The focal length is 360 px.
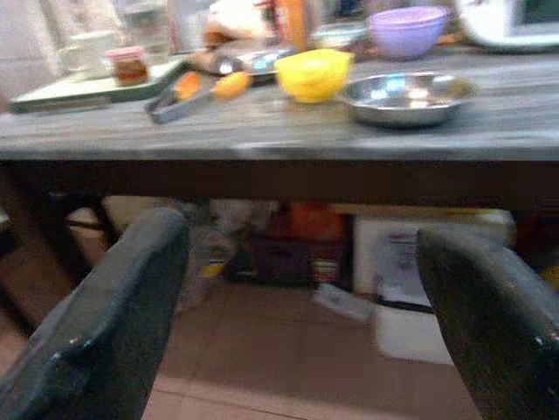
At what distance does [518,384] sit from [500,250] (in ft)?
0.083

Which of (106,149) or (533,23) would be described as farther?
(533,23)

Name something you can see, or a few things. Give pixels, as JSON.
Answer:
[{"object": "green tray", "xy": [61, 93]}]

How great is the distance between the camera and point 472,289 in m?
0.074

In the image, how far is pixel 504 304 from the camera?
0.065m

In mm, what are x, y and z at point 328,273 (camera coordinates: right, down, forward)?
(145, 203, 1119)

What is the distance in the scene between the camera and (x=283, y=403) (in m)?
0.871

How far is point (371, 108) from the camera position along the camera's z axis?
38.4 centimetres

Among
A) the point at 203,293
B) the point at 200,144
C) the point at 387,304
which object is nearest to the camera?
the point at 200,144

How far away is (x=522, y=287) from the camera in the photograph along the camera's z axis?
6.4cm

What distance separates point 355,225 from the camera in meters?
1.004

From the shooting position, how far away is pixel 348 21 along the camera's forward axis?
33.99 inches

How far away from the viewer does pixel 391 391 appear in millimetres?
867

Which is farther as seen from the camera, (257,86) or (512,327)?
(257,86)

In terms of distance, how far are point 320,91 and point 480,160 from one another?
0.733 feet

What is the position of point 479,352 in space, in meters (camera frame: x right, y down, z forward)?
(0.040, 0.030, 0.073)

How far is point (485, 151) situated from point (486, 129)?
4.9 cm

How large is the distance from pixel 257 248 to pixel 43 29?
34.93 inches
